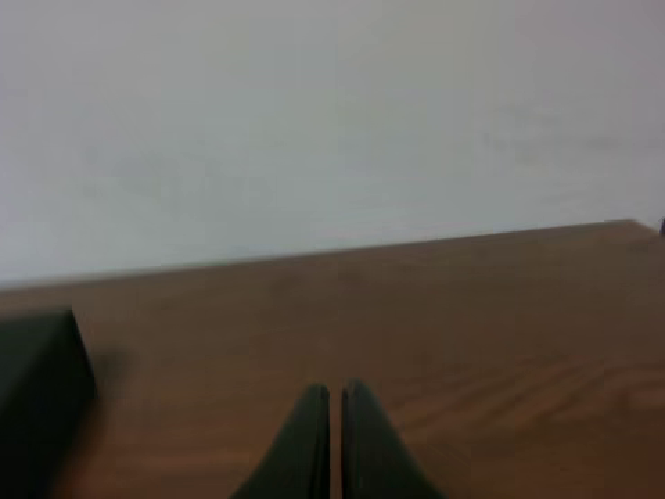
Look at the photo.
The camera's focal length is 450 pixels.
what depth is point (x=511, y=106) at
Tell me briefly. Somewhere near 601 millimeters.
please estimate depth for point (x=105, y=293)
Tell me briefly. Depth: 564 millimeters.
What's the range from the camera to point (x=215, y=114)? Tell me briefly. Around 555 millimeters.
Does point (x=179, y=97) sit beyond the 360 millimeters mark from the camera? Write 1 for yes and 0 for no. 1
